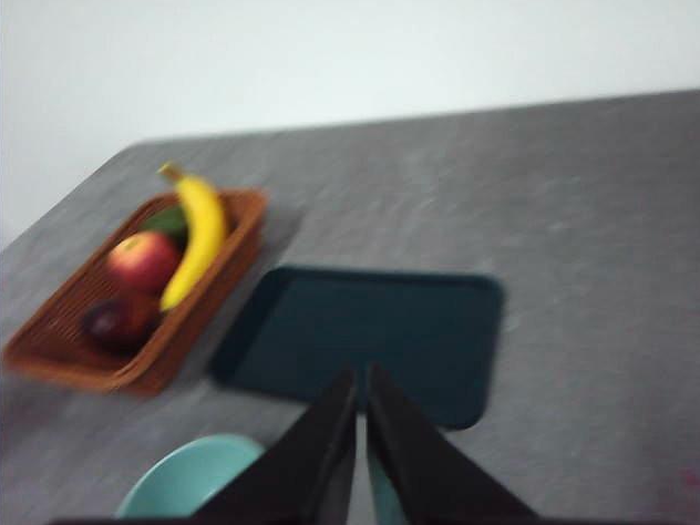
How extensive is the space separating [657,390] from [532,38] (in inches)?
19.04

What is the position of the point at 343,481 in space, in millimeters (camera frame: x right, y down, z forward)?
(-1, 43, 99)

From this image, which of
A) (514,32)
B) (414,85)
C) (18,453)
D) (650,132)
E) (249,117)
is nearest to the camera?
(18,453)

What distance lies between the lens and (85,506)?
42.0cm

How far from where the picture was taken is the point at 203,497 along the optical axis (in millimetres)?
379

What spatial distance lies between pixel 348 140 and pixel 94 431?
523mm

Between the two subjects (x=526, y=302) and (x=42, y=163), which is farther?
(x=42, y=163)

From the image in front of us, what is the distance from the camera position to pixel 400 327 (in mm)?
465

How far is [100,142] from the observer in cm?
105.9

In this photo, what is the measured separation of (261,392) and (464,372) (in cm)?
18.1

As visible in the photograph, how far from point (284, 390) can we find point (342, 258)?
17.7cm

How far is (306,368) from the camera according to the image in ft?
1.508

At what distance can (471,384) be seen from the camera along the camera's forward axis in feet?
1.312

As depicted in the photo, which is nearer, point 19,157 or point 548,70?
point 548,70

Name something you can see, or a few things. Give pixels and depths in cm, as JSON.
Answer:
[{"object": "plum", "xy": [115, 319], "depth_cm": 50.5}]

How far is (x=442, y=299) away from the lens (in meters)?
0.476

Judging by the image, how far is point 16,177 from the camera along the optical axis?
1.251 meters

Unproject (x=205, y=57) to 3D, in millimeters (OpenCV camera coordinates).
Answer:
(-238, -340, 833)
